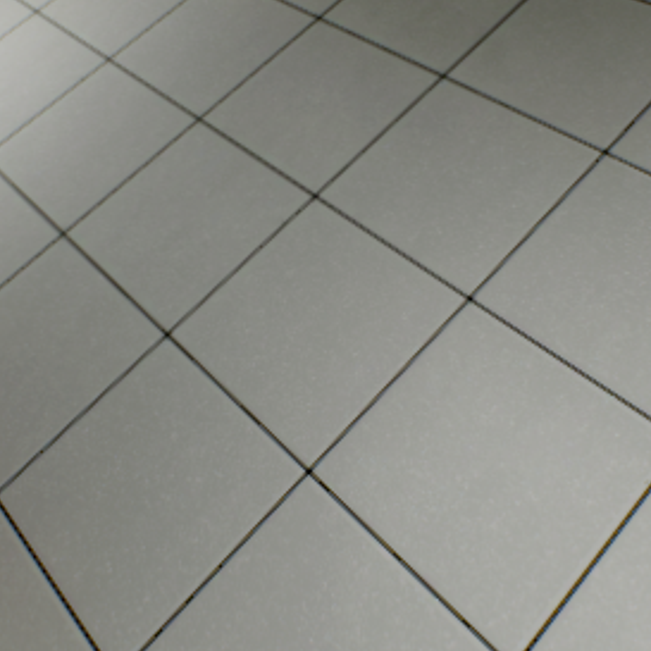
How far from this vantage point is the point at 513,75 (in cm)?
195

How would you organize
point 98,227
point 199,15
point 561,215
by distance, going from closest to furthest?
1. point 561,215
2. point 98,227
3. point 199,15

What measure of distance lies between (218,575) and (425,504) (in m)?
0.42

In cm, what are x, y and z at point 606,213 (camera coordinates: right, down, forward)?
(63, -26, 169)

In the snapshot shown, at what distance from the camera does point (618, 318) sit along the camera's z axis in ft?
5.13

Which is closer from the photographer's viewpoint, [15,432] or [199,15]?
[15,432]

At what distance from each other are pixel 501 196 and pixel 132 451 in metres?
1.01

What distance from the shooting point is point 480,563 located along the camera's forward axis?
55.5 inches

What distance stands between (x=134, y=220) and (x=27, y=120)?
2.15 feet

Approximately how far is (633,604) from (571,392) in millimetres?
383

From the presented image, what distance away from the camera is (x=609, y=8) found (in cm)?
199

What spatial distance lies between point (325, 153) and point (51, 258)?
2.57ft

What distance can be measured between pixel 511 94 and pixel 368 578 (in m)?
1.23

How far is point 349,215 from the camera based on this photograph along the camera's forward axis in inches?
73.2

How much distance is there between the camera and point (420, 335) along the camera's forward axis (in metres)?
1.65

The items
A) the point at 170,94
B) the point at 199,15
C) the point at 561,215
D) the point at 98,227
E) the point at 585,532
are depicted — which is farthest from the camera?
the point at 199,15

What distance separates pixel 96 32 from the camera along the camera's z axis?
2507 mm

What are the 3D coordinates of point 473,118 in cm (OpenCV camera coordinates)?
(38, -54, 192)

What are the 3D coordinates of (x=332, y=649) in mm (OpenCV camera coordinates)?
(13, 553, 1405)

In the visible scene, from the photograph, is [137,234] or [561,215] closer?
[561,215]

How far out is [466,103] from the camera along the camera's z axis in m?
1.94

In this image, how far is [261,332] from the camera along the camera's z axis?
176cm

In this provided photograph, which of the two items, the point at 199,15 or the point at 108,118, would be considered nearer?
the point at 108,118
